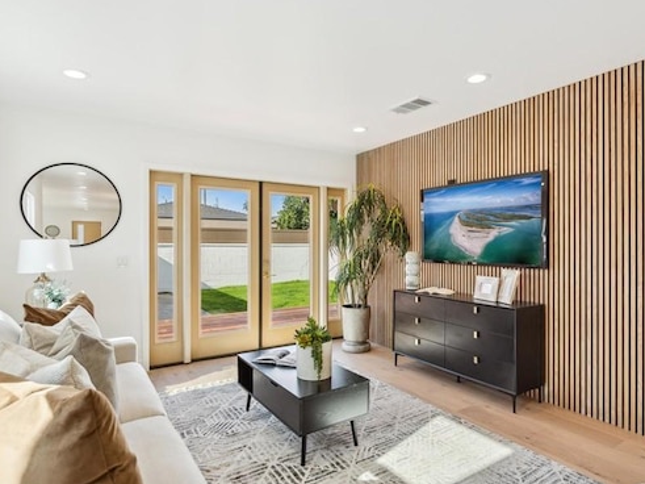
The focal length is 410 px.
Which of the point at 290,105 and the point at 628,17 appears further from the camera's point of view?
the point at 290,105

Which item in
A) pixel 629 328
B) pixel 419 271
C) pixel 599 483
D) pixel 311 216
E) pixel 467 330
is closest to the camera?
pixel 599 483

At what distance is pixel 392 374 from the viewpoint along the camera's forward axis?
400 centimetres

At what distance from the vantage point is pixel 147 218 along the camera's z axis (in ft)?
14.1

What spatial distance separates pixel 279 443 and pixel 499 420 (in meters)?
1.61

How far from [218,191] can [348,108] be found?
73.6 inches

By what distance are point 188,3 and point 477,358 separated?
317 centimetres

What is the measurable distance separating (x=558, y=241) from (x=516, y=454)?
1657 millimetres

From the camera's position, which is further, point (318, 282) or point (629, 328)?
point (318, 282)

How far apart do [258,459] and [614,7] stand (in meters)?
3.18

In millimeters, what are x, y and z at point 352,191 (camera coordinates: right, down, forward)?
(421, -681, 5570)

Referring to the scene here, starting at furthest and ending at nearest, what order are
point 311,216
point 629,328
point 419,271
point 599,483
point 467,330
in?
point 311,216, point 419,271, point 467,330, point 629,328, point 599,483

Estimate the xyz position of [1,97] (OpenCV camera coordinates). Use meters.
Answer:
(-2.71, -1.22, 3.69)

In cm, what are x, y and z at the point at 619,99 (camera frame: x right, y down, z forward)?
(207, -99, 277)

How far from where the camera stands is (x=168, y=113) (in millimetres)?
3989

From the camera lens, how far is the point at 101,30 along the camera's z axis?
2.48 metres

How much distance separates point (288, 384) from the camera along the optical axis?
2.52 metres

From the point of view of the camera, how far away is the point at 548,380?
321 cm

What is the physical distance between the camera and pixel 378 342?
520 cm

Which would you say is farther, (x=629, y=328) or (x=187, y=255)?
(x=187, y=255)

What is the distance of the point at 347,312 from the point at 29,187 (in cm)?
340

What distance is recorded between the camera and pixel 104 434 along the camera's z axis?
95cm

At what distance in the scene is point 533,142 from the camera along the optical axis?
3.35 meters
